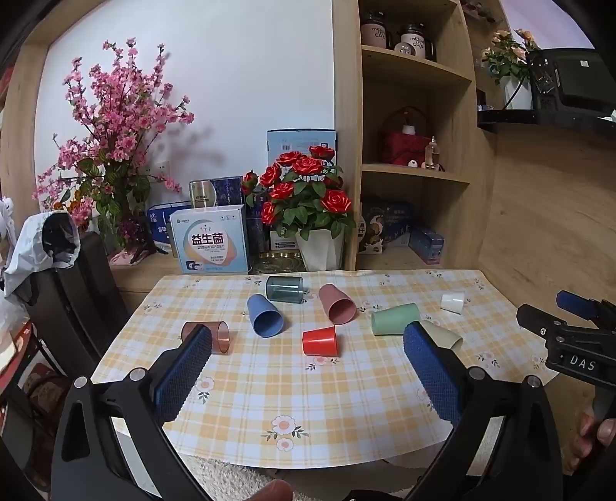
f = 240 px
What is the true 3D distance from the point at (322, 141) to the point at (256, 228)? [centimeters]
43.7
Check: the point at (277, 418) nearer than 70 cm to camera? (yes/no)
yes
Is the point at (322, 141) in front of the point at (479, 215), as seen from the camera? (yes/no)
no
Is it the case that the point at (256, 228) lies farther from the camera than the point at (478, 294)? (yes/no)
yes
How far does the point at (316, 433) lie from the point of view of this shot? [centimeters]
30.7
